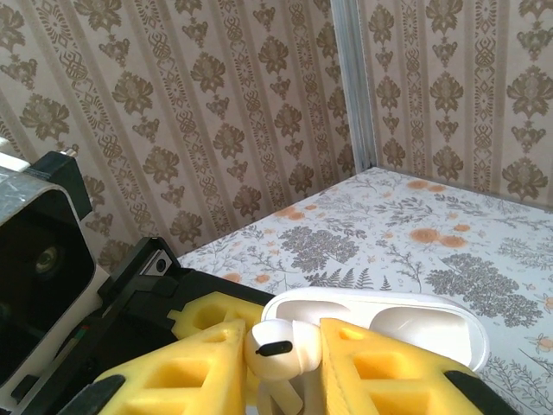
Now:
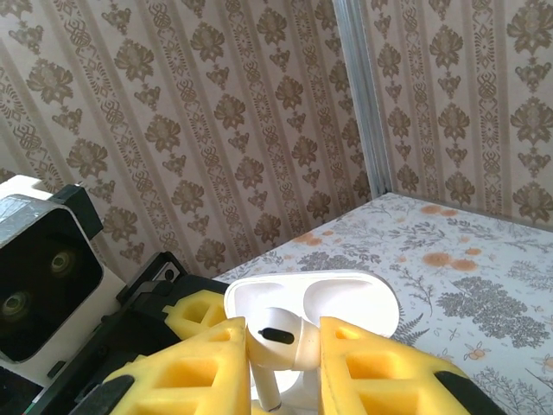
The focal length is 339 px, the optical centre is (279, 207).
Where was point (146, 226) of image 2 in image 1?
[115, 196]
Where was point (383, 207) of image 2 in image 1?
[368, 181]
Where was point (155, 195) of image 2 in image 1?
[124, 162]
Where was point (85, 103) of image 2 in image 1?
[41, 52]
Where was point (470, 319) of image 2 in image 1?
[460, 297]
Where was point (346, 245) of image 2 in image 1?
[330, 220]
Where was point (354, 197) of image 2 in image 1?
[338, 171]
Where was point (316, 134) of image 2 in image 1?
[301, 102]
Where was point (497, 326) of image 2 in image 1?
[488, 304]
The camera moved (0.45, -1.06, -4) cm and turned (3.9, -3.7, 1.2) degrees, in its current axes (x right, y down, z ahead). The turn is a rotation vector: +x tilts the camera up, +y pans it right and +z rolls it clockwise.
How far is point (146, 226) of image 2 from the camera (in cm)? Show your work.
Match in image 1: (115, 196)
Lens distortion: small
With the camera's turn undone = (115, 196) rotated by (-3.9, 3.7, -1.2) degrees = (141, 222)
Disparity in x = 141 - 146 = -5 px, too small to triangulate
Estimated depth: about 67.5 cm
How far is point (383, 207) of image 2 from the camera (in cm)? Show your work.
Match in image 1: (368, 181)
Lens distortion: small
With the camera's turn undone = (368, 181) rotated by (-3.9, 3.7, -1.2) degrees = (391, 202)
Disparity in x = 391 - 383 = 8 px, too small to triangulate
Estimated depth: about 75.7 cm
